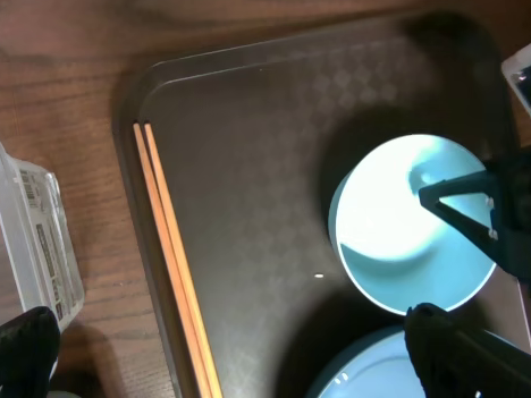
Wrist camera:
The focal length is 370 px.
Which side of the fingers is the light-blue cup at x=413, y=262 on, and how far over? Roughly is fine. right 141mm
Camera distance of the light-blue cup at x=413, y=262? Roughly is fine. 286mm
